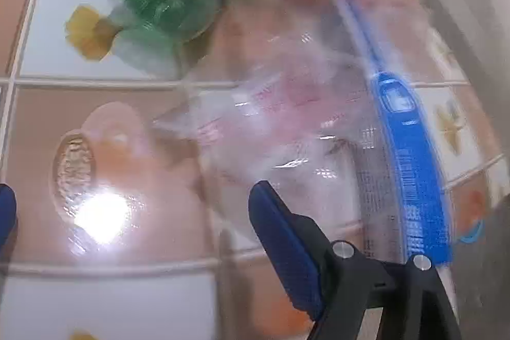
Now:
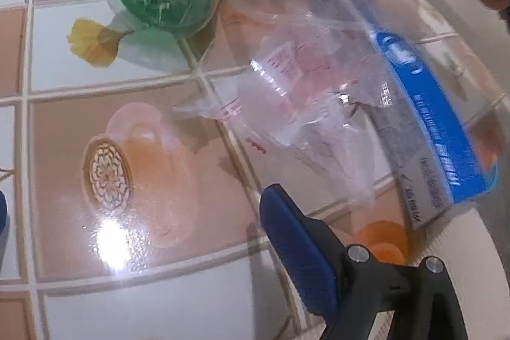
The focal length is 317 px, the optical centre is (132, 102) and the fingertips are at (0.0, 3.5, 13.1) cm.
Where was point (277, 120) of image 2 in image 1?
[253, 151]
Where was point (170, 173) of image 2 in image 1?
[134, 181]
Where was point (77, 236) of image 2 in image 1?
[34, 224]
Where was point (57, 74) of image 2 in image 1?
[48, 61]
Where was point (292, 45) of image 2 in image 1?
[285, 75]
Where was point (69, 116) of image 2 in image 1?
[50, 106]
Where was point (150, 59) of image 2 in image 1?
[141, 59]
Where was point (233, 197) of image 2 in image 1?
[190, 217]
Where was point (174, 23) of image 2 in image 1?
[170, 26]
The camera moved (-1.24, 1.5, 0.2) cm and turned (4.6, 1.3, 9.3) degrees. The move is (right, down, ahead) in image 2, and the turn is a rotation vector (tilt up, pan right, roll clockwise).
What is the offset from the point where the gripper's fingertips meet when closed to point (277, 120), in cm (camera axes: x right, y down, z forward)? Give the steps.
Match in image 1: (253, 151)
Lens distortion: significant, but it mostly cancels in the depth
Corrected for the turn = (253, 151) rotated by (-4.6, -1.3, -9.3) degrees = (255, 157)
Shift in y = 157 - 120 = 37 px
Pixels from centre = 157 - 102 = 55 px
Depth = (focal length * move down - pixels from centre * move ahead) / shift = (317 * 1.5 - 55 * 0.2) / 37 = (475.5 - 11) / 37 = 464.5 / 37 = 12.6 cm
Right of the camera ~ 6.2 cm
Down from the camera ~ 0.8 cm
From the fingertips = (right, down, depth) - fingertips = (6.2, 0.8, 12.6) - (0.0, 3.5, 13.1) = (6.2, -2.7, -0.5) cm
Between the fingers? no
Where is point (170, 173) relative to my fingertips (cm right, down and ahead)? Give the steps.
Match in image 1: (134, 181)
Lens distortion: small
Corrected for the turn = (134, 181) rotated by (-4.6, -1.3, -9.3) degrees = (142, 208)
Shift in y = 208 - 173 = 35 px
Pixels from centre = 208 - 102 = 106 px
Depth = (focal length * move down - pixels from centre * move ahead) / shift = (317 * 1.5 - 106 * 0.2) / 35 = (475.5 - 21.2) / 35 = 454.3 / 35 = 13.0 cm
Right of the camera = (x - centre x) * depth / focal length = (170 - 132) * 13.0 / 317 = 1.6 cm
Down from the camera = (y - centre y) * depth / focal length = (173 - 102) * 13.0 / 317 = 2.9 cm
From the fingertips = (right, down, depth) - fingertips = (1.6, 2.9, 13.0) - (0.0, 3.5, 13.1) = (1.6, -0.6, -0.1) cm
Between the fingers? yes
